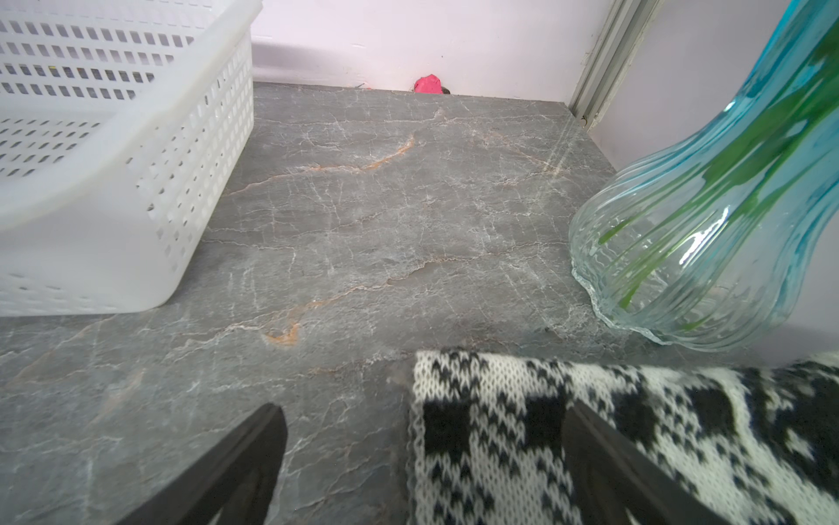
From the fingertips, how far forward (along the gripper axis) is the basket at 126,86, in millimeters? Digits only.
232
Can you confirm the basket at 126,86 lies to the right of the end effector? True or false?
false
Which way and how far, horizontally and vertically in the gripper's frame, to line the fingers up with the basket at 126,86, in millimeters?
left: 263 and up: 99
